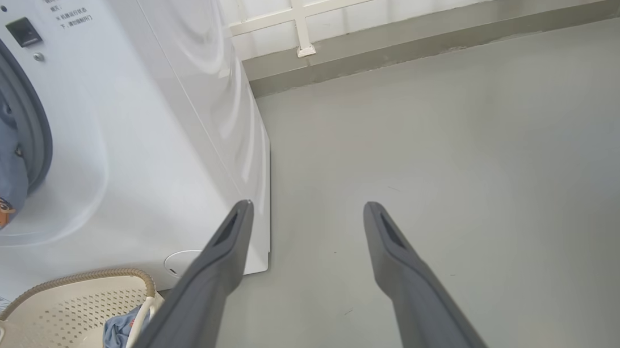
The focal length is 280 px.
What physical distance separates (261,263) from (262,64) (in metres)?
0.816

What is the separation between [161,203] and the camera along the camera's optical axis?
35.3 centimetres

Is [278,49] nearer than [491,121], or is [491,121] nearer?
[491,121]

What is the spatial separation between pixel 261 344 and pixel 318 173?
36.9cm

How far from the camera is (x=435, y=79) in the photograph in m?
0.855

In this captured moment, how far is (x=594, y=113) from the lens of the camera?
610mm

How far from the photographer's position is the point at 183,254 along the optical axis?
43.4 cm

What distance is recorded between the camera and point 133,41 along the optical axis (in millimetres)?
228

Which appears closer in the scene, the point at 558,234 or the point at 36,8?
the point at 36,8

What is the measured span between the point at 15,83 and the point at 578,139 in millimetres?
896

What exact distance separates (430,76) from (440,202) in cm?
50.8

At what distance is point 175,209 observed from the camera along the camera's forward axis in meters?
0.363

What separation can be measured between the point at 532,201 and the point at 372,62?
665 mm

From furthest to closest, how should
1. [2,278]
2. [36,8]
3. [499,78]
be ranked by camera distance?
[499,78]
[2,278]
[36,8]

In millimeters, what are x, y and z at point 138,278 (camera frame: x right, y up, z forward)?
(-261, -159, 419)

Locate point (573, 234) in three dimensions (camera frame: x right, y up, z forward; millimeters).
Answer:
(411, -96, 443)

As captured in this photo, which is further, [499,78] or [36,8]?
[499,78]

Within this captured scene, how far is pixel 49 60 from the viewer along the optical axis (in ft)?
0.782

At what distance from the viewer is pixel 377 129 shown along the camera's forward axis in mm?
742

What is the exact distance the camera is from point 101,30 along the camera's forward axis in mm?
214

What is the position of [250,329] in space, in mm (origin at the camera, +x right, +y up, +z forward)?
(-95, -246, 449)

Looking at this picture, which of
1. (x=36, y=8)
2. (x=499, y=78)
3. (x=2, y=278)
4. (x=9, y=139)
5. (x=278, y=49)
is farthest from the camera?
(x=278, y=49)

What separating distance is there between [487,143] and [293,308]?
1.733ft
